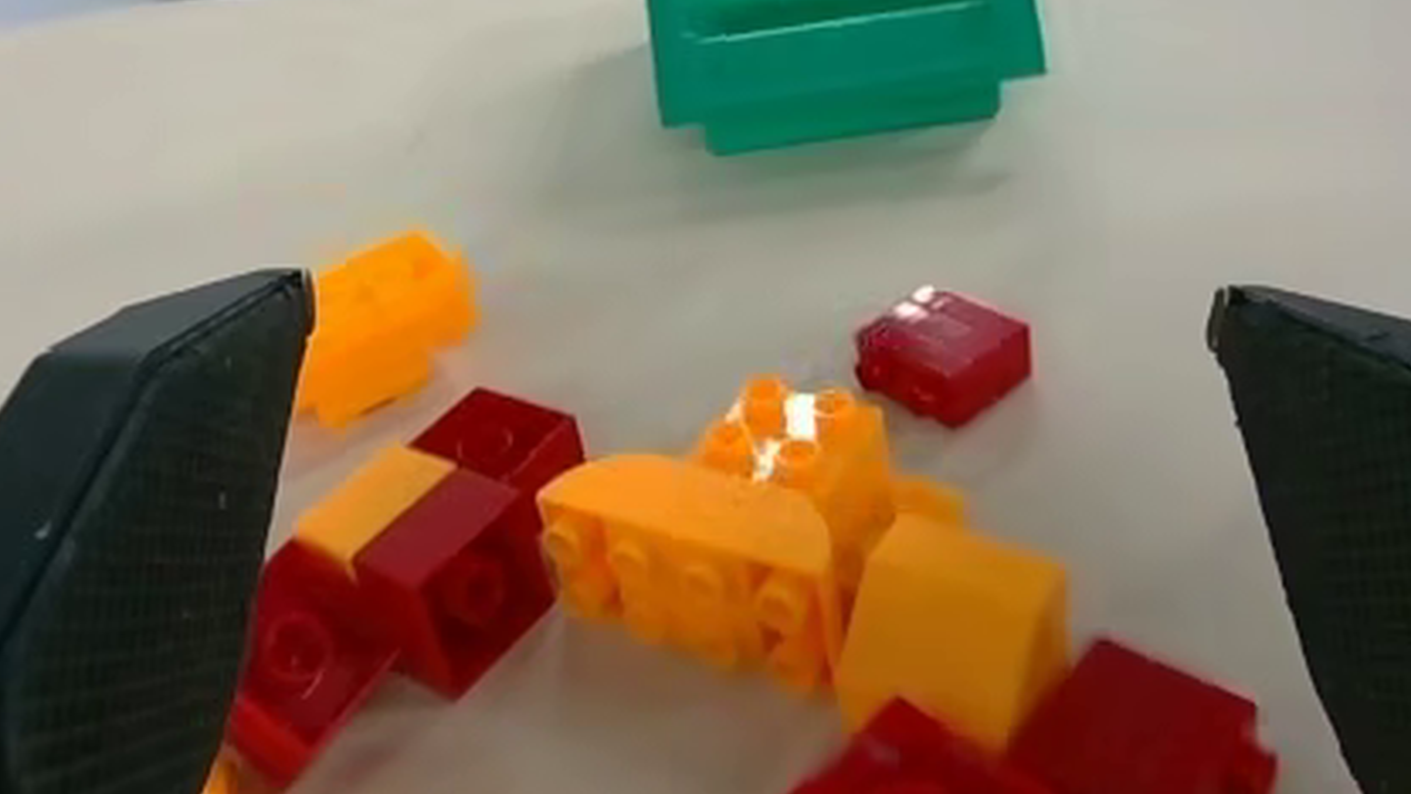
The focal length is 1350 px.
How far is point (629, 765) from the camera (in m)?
0.241
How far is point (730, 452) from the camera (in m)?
0.271
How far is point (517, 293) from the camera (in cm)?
39.2
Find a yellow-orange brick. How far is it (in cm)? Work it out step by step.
Location: (961, 619)
Endpoints: (856, 613), (1062, 670)
Apparent span = sqrt((1062 - 856)**2 + (670 - 613)**2) = 214 px
Actual span ~ 3.5 cm
Depth = focal length * actual span / apparent span = 1350 * 3.5 / 214 = 22.1 cm
